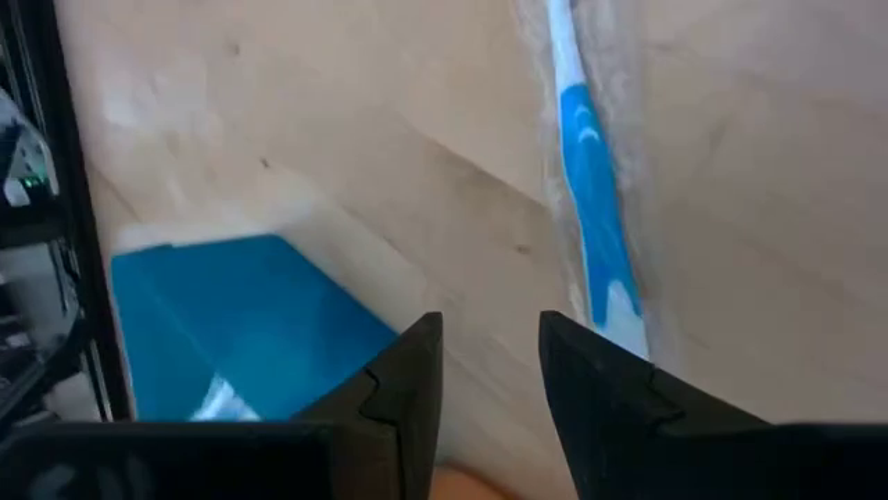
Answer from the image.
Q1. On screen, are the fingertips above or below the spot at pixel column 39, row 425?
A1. above

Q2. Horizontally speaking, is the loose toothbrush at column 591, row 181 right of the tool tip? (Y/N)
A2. Y

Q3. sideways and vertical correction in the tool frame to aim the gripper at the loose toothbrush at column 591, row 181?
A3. right 2.6 cm, then up 3.3 cm

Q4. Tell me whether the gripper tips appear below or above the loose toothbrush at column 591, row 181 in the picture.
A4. below

